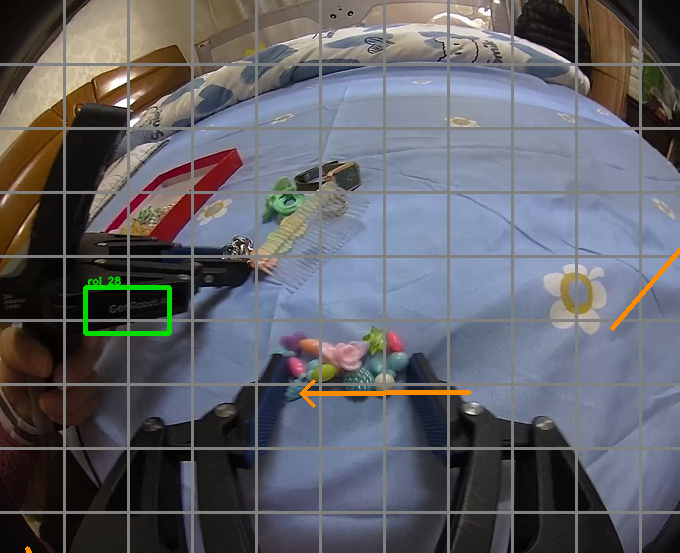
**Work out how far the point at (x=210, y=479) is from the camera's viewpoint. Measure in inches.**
1.8 inches.

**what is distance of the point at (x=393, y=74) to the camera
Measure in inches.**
21.1 inches.

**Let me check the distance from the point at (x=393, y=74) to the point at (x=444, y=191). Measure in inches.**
24.9 inches.

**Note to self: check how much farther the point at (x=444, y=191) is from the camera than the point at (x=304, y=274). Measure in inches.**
1.2 inches.

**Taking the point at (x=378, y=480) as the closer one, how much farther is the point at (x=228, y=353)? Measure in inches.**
2.1 inches.

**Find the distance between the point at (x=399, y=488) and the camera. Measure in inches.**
3.1 inches.

